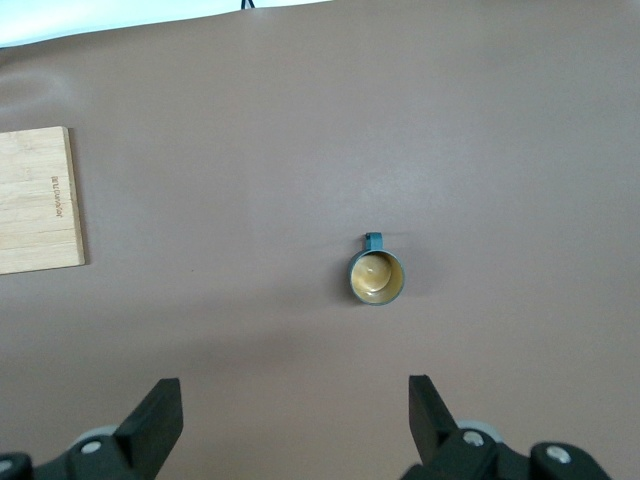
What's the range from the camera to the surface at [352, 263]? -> approx. 25.4 inches
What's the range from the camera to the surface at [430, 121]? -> approx. 25.6 inches
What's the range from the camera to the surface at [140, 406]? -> approx. 5.1 inches
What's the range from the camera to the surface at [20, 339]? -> approx. 26.6 inches
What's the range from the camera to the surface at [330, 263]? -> approx. 26.1 inches
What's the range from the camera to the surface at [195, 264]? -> approx. 26.2 inches
